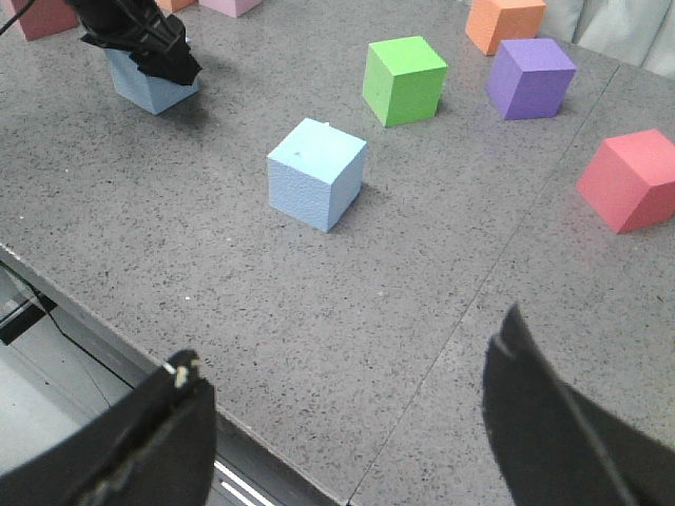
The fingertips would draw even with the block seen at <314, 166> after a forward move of 30.6cm.
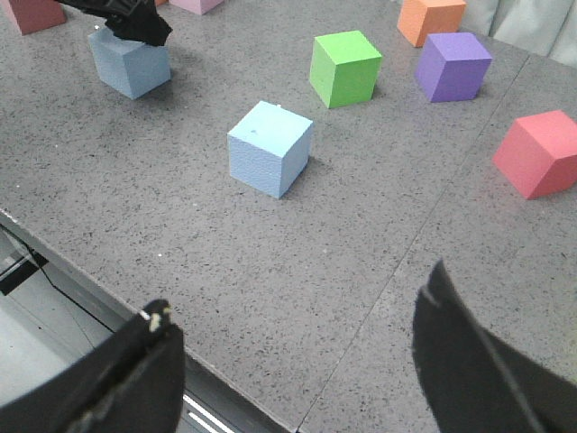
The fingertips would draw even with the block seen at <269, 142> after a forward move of 30.6cm.
